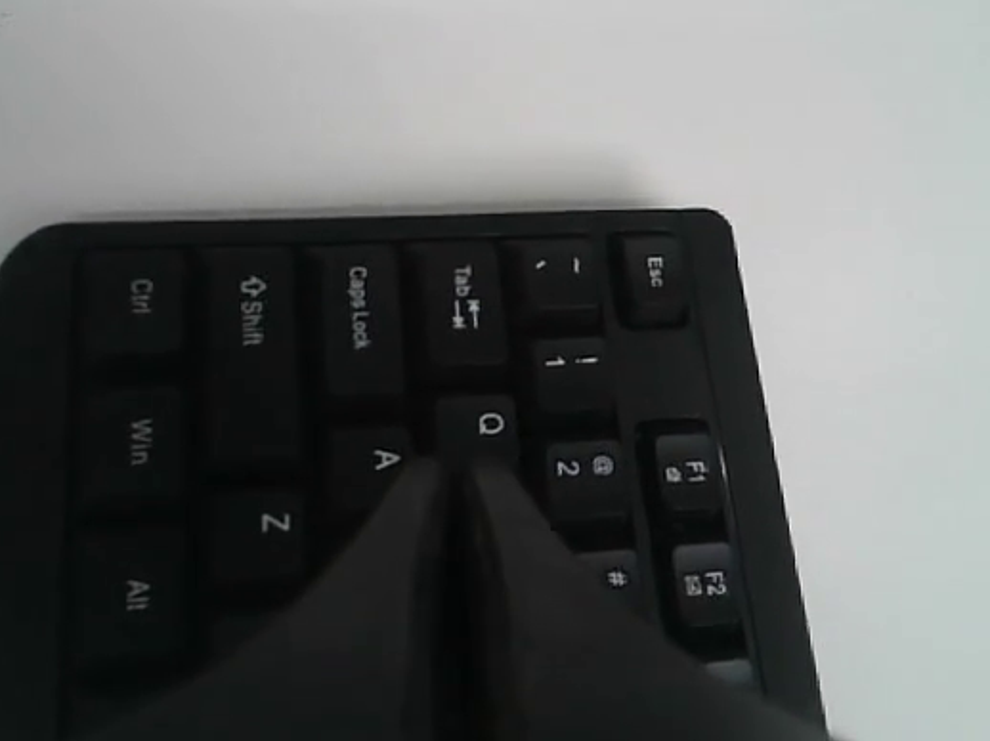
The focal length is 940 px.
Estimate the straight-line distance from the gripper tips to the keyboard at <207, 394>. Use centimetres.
~6.0 centimetres
